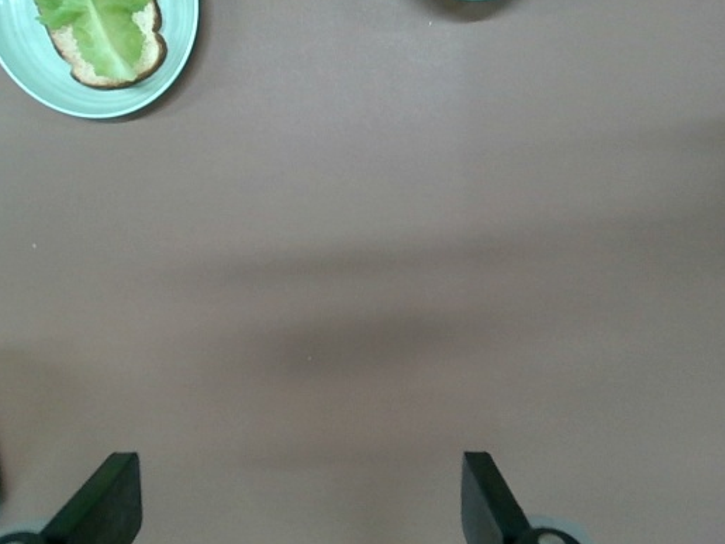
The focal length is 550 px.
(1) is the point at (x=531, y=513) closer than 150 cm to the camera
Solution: Yes.
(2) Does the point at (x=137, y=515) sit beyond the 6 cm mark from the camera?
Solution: Yes.
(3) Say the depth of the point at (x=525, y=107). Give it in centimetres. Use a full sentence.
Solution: The estimated depth of the point at (x=525, y=107) from the camera is 50.6 cm.
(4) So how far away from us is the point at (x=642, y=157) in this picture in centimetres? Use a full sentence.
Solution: The distance between the camera and the point at (x=642, y=157) comes out to 51.5 cm.
